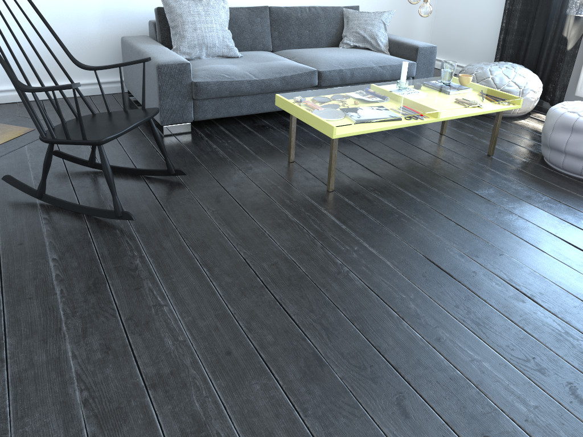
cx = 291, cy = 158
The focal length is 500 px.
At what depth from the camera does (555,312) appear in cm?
184

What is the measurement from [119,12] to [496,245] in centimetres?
324

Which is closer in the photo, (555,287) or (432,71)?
(555,287)

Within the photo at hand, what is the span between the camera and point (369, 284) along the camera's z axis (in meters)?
1.94

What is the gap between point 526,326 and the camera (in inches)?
69.0

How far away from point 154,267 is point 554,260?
5.50 feet

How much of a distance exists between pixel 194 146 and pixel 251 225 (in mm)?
1026

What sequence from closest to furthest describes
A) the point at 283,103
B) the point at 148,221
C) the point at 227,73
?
the point at 148,221, the point at 283,103, the point at 227,73

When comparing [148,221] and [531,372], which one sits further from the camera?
[148,221]

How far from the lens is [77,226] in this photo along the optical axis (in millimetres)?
2224

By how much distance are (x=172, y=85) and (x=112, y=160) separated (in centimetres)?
62

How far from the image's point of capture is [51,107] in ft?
12.3

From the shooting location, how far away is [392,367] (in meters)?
1.57

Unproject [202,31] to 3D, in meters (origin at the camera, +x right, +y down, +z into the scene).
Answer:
(-0.64, -0.92, 3.62)

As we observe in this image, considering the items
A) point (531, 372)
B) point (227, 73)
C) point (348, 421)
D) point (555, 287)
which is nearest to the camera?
point (348, 421)

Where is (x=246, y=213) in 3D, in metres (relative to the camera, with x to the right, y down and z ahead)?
(-0.21, 0.26, 2.40)

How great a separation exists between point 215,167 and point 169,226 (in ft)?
2.24

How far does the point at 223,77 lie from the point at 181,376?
2.22 m

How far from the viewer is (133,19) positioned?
4021 mm

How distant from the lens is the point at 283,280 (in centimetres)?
193

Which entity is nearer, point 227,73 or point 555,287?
point 555,287

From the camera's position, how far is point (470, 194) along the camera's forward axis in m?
2.71

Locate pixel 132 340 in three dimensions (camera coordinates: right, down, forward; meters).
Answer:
(-0.51, 0.58, 1.61)
